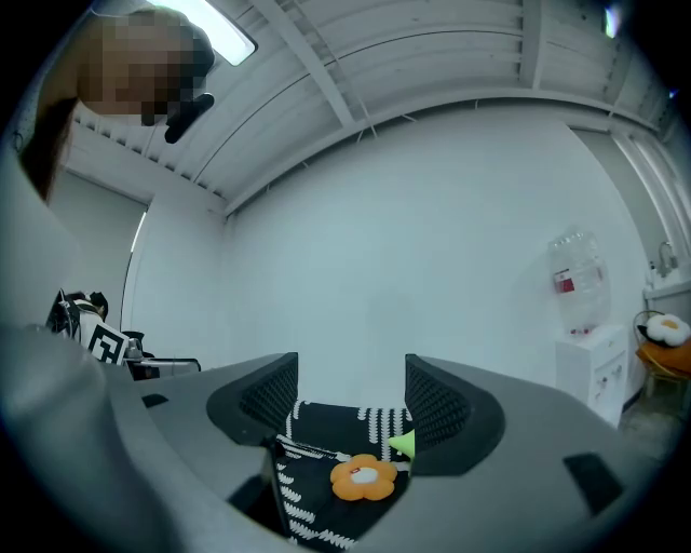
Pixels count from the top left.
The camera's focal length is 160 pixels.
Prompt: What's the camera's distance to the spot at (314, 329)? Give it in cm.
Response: 104.8

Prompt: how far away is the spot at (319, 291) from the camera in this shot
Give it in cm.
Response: 109.4

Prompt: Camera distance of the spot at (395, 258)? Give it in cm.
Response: 91.7

